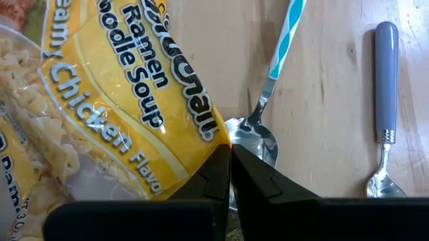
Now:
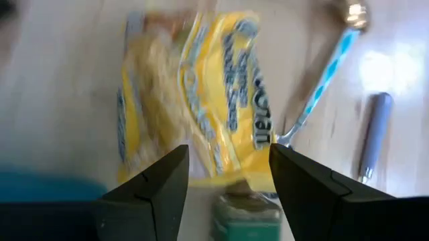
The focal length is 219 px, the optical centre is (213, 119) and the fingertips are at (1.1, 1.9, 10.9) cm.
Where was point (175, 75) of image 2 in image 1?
[38, 75]
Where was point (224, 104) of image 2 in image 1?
[129, 93]
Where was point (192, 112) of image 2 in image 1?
[78, 118]
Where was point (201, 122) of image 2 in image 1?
[101, 129]
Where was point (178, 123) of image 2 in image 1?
[61, 142]
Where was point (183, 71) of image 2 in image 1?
[48, 66]
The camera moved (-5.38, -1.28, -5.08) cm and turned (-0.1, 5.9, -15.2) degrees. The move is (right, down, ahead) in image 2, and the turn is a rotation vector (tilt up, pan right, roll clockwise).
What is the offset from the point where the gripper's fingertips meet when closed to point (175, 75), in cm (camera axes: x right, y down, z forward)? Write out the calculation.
Match in image 1: (38, 75)
Lens distortion: small
Corrected for the turn = (38, 75) rotated by (0.1, -5.9, 15.2) degrees = (18, 19)
Shift in x = 18 - 175 = -157 px
Pixels from centre = 18 - 213 = -195 px
Depth = (focal length * move right - pixels from centre * move ahead) / shift = (219 * (-5.38) - (-195) * (-5.08)) / (-157) = (-1178.22 - 990.6) / (-157) = -2168.82 / (-157) = 13.8 cm
Right of the camera = (x - centre x) * depth / focal length = (175 - 213) * 13.8 / 219 = -2.4 cm
Down from the camera = (y - centre y) * depth / focal length = (75 - 119) * 13.8 / 219 = -2.8 cm
Offset = (right, down, depth) - fingertips = (-2.4, -2.8, 13.8) - (1.1, 1.9, 10.9) = (-3.5, -4.7, 2.9) cm
Between the fingers? no
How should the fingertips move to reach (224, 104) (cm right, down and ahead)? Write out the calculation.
Match in image 1: (129, 93)
Lens distortion: small
Corrected for the turn = (129, 93) rotated by (0.1, -5.9, 15.2) degrees = (113, 66)
Shift in x = 113 - 224 = -111 px
Pixels from centre = 113 - 213 = -100 px
Depth = (focal length * move right - pixels from centre * move ahead) / shift = (219 * (-5.38) - (-100) * (-5.08)) / (-111) = (-1178.22 - 508) / (-111) = -1686.22 / (-111) = 15.2 cm
Right of the camera = (x - centre x) * depth / focal length = (224 - 213) * 15.2 / 219 = 0.8 cm
Down from the camera = (y - centre y) * depth / focal length = (104 - 119) * 15.2 / 219 = -1.0 cm
Offset = (right, down, depth) - fingertips = (0.8, -1.0, 15.2) - (1.1, 1.9, 10.9) = (-0.3, -2.9, 4.3) cm
Between the fingers? no
